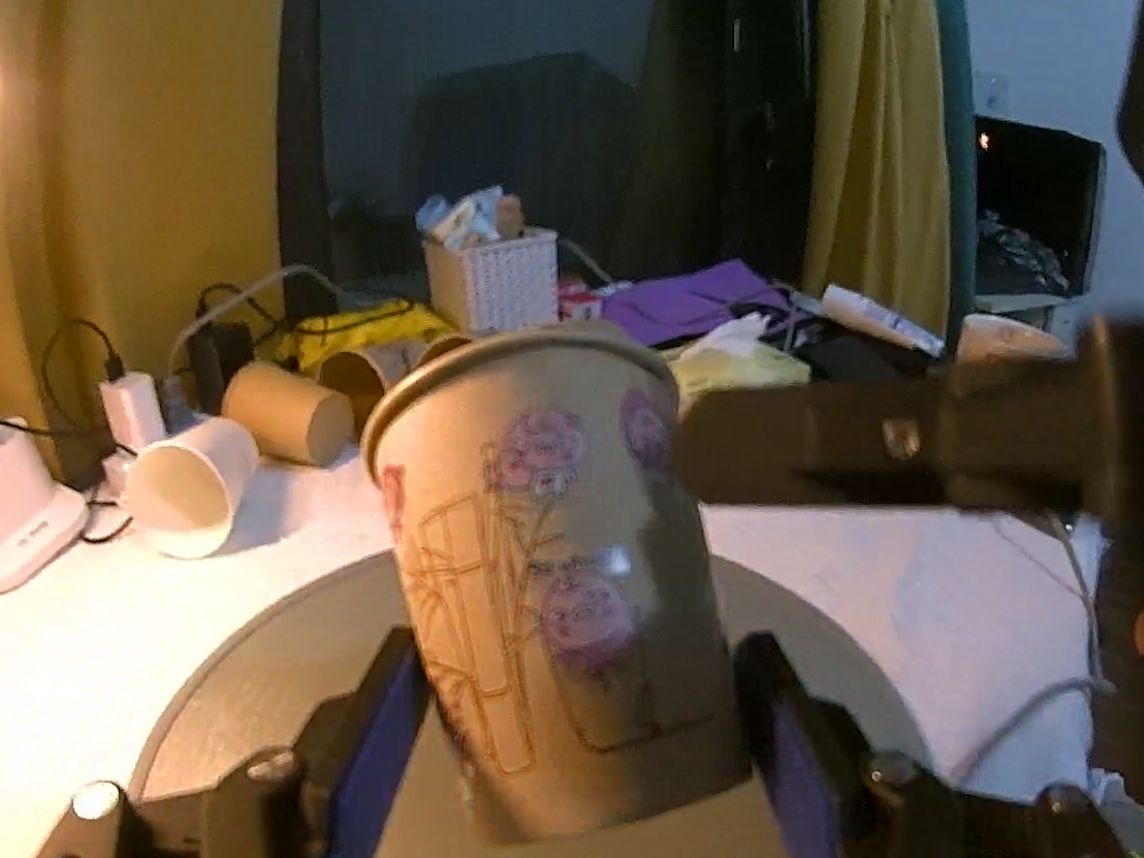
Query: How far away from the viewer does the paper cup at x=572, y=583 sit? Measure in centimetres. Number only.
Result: 10.1
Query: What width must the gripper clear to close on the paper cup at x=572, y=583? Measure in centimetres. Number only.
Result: 5.7
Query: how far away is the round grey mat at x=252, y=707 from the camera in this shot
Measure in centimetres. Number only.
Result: 23.1
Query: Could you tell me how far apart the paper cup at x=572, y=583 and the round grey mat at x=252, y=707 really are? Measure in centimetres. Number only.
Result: 20.3
